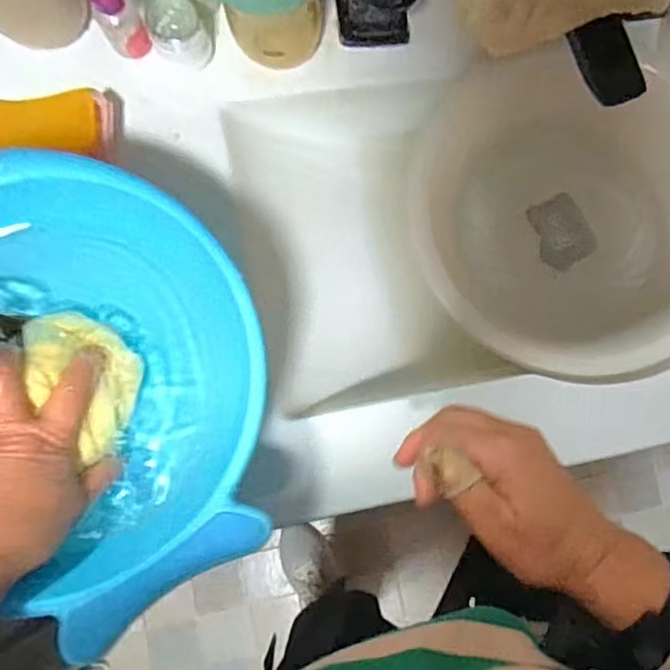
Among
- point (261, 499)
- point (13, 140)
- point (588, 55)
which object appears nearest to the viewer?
point (588, 55)

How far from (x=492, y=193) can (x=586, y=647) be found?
408mm

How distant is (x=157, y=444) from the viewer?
0.495 metres

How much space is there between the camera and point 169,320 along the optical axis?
1.649ft

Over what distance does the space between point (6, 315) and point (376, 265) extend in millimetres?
273

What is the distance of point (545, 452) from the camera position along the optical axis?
34.3 centimetres

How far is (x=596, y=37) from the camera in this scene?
42.8 centimetres

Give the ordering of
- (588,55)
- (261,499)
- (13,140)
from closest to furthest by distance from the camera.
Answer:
(588,55), (261,499), (13,140)

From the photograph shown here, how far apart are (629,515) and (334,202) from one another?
105.7 cm

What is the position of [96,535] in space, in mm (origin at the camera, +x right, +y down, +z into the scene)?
(-156, 139, 462)

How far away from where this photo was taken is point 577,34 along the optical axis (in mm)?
433

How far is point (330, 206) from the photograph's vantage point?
1.809ft

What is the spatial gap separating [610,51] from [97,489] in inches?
18.46

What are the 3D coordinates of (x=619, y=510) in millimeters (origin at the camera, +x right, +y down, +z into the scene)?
(602, 371, 1228)

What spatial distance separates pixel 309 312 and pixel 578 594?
31.4cm

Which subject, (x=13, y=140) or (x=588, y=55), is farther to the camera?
(x=13, y=140)

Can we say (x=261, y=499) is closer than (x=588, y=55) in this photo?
No

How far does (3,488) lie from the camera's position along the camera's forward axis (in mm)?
423

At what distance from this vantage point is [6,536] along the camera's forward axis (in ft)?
1.341

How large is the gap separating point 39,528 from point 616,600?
349 mm

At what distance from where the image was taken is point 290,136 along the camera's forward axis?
54.3cm

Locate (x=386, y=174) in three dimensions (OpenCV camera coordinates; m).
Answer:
(0.050, -0.138, 0.560)
